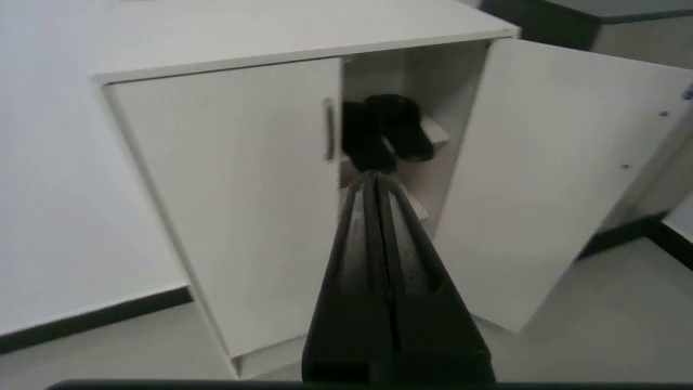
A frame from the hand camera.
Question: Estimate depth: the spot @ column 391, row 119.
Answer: 73.8 cm

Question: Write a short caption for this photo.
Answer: A gripper points toward a white cabinet with one door open and dark items on a shelf inside.

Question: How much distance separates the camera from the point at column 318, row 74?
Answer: 46.1 cm

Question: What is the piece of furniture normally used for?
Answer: It is normally used for storing things behind its doors.

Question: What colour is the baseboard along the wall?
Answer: The baseboard is black.

